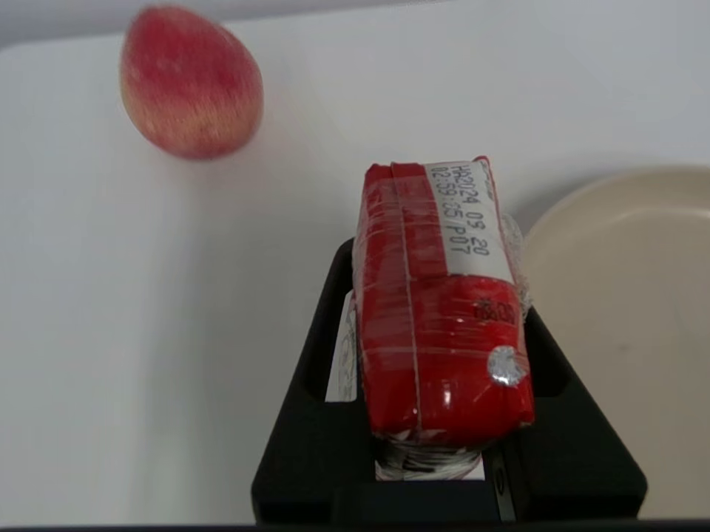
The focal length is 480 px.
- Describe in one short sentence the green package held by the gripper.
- The package held by the gripper is red, not green.
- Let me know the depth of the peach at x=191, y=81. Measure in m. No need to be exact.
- 0.24 m
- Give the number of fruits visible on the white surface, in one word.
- One
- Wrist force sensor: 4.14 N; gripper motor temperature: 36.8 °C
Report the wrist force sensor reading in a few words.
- 4.14 N
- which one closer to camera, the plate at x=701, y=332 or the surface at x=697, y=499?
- The surface at x=697, y=499
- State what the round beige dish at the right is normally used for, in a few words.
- Holding or serving food
